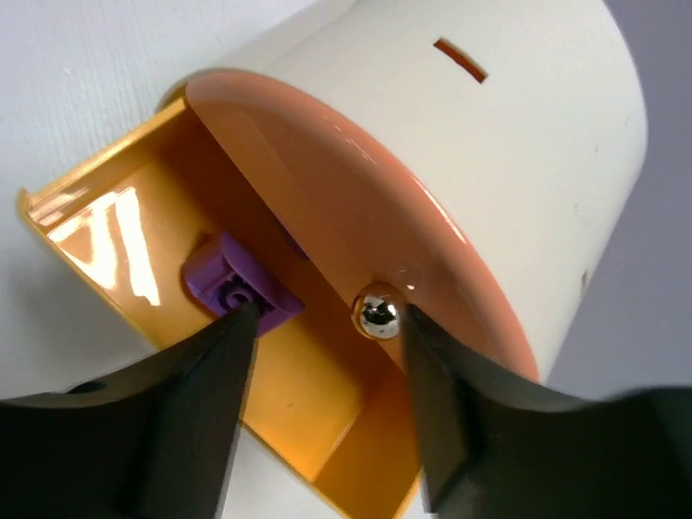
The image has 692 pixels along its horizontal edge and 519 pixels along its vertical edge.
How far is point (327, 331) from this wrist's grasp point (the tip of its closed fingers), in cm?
13.3

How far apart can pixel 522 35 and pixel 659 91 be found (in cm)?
21.0

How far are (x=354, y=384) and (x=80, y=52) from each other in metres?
0.300

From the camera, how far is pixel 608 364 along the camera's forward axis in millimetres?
387

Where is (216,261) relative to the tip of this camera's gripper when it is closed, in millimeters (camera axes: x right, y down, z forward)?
(-60, -19, 68)

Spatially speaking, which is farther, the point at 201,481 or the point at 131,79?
the point at 131,79

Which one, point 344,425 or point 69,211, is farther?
point 344,425

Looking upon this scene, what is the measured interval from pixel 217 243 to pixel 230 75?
0.321 feet

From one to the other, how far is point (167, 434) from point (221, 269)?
0.147m

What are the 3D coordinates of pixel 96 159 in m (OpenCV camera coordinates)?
(-0.088, -0.037, 0.147)

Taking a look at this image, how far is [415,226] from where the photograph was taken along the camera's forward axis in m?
0.129

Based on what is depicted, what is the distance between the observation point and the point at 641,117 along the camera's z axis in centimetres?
20.8

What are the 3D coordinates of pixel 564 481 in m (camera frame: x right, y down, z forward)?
(0.025, 0.025, 0.048)

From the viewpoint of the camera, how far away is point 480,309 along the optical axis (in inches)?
5.45

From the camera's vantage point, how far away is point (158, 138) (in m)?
0.182

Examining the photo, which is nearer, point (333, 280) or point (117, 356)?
point (333, 280)

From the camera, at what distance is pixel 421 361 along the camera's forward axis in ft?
0.383

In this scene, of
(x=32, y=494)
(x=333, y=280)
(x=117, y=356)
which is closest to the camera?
(x=32, y=494)

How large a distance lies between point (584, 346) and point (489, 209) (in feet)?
1.093

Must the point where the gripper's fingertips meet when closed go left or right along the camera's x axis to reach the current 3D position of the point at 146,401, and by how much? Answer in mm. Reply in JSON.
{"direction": "left", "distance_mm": 27}

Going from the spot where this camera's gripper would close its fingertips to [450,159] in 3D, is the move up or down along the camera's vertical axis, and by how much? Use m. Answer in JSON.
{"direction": "up", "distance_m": 0.050}

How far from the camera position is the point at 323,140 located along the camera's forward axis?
0.420 ft

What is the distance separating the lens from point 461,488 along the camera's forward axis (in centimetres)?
7.8

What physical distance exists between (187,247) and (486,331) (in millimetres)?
167

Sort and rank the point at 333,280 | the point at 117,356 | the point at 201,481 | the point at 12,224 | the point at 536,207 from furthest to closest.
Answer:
the point at 117,356
the point at 12,224
the point at 333,280
the point at 536,207
the point at 201,481

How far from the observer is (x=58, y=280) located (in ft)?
0.923

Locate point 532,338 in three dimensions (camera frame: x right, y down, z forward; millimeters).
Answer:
(65, 25, 147)
